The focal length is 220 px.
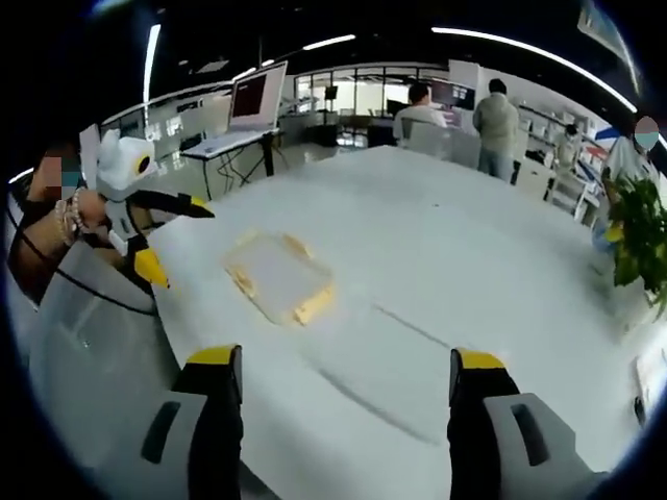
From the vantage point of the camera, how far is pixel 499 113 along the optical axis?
1488 mm

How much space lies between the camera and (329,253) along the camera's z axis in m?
0.361

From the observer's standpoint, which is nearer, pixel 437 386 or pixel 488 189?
pixel 437 386

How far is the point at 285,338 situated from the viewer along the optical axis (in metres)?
0.238

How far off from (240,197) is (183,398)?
590 millimetres

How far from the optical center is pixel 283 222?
441mm

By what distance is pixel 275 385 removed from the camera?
191mm

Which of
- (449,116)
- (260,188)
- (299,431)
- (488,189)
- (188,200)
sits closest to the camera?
(299,431)

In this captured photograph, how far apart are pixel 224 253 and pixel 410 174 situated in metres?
0.645

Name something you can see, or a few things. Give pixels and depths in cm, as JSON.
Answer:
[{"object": "lid", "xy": [279, 276], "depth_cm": 31.7}, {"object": "laptop", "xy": [245, 115], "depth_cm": 65.9}]

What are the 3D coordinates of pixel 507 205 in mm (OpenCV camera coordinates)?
(552, -161, 573)

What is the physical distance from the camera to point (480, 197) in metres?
0.607

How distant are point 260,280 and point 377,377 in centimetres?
21.0

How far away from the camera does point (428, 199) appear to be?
551mm

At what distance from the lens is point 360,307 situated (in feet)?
0.902

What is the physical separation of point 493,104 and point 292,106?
414.3cm

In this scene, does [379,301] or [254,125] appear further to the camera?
[254,125]

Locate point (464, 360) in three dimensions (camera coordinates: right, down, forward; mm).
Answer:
(59, 51, 85)
